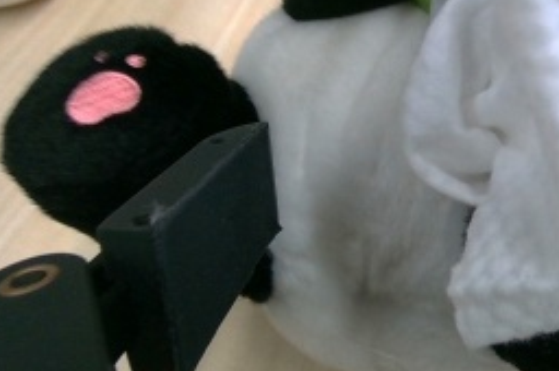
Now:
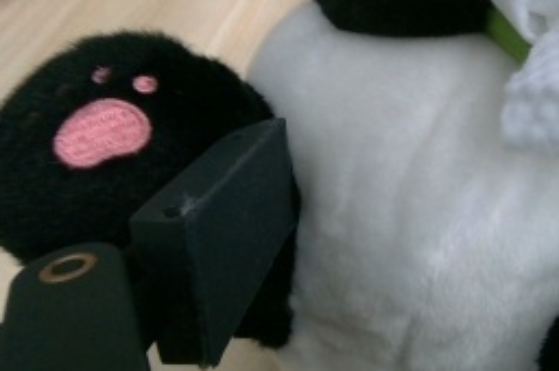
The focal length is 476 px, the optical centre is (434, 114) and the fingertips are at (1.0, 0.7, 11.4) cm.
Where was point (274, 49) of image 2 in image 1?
[250, 46]
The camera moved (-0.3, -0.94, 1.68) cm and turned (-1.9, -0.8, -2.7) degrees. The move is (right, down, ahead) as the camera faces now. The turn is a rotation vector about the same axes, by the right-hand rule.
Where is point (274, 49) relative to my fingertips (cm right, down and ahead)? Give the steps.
Match in image 1: (250, 46)
Lens distortion: small
With the camera's turn undone = (250, 46) rotated by (1.9, 0.8, 2.7) degrees = (260, 22)
Parallax in y = 22 - 49 = -27 px
Pixels from centre = 22 - 114 = -92 px
Depth = (focal length * move down - pixels from centre * move ahead) / parallax = (476 * (-0.94) - (-92) * 1.68) / (-27) = (-447.44 - (-154.56)) / (-27) = -292.88 / (-27) = 10.8 cm
Right of the camera = (x - centre x) * depth / focal length = (274 - 434) * 10.8 / 476 = -3.6 cm
Down from the camera = (y - centre y) * depth / focal length = (49 - 114) * 10.8 / 476 = -1.5 cm
From the fingertips = (right, down, depth) - fingertips = (-3.6, -1.5, 10.8) - (1.0, 0.7, 11.4) = (-4.6, -2.2, -0.6) cm
Would the fingertips close on that exact spot? no
